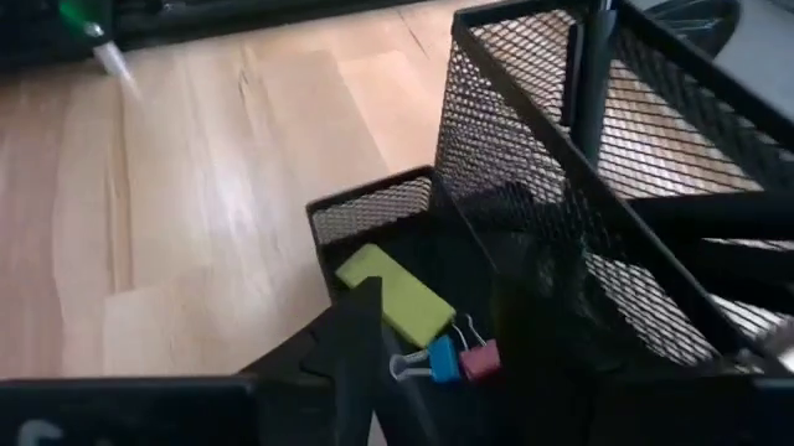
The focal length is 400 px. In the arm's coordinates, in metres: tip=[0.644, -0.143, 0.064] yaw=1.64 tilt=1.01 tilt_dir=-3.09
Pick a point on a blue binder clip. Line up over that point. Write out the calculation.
Blue binder clip: at (442, 354)
Going straight down, the gripper lands at: (430, 356)
Offset right in the image ≈ 0.004 m
Offset up in the image ≈ 0.001 m
Image right, in the arm's axes = (cos(yaw), sin(yaw)) = (cos(1.64), sin(1.64)) = (-0.069, 0.998)
Image up, in the arm's axes = (-sin(yaw), cos(yaw)) = (-0.998, -0.069)
Move = offset right * image right + offset up * image up = 0.004 * (-0.069, 0.998) + 0.001 * (-0.998, -0.069) = (-0.001, 0.004) m
Target = tip + move = (0.644, -0.143) + (-0.001, 0.004) = (0.643, -0.139) m
Length of the move = sqrt((-0.001)^2 + 0.004^2) = 0.004 m
Lined up before the move (within 0.02 m)? 0.004 < 0.02, so yes
